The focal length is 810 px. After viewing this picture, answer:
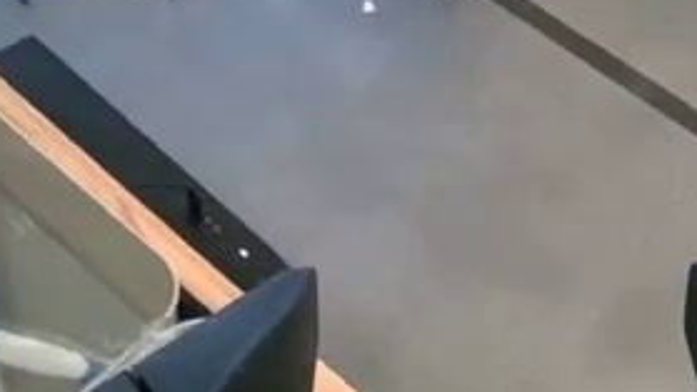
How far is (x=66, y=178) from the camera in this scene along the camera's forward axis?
39.4 centimetres

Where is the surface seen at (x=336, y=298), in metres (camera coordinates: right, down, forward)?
(-0.016, 0.174, 1.413)

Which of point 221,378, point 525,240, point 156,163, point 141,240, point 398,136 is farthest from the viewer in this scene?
point 398,136

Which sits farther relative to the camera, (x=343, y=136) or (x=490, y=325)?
(x=343, y=136)

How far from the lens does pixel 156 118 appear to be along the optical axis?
1.596 meters

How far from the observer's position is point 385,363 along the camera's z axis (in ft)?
4.453

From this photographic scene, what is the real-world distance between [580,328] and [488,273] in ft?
0.628

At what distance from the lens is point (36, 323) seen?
0.426 m

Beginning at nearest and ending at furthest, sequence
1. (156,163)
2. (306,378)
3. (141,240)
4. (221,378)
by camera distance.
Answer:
(221,378) < (306,378) < (141,240) < (156,163)

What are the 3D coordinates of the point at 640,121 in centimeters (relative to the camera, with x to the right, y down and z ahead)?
(64.8, -16.6, 171.9)

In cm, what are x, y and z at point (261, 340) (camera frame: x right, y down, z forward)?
(-0.8, 1.4, 8.2)

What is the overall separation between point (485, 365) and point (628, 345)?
26.9cm

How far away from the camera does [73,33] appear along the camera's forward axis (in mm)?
1700

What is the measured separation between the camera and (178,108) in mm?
1612

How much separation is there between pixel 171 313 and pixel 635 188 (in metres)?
1.424

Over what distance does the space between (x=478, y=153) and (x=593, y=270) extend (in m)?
0.329

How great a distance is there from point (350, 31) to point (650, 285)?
83.2 cm

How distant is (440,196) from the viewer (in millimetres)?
1555

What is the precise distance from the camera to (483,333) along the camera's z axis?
4.588 ft

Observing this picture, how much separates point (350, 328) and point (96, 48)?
788 mm

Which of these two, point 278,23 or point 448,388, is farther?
point 278,23

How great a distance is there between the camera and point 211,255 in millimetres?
861
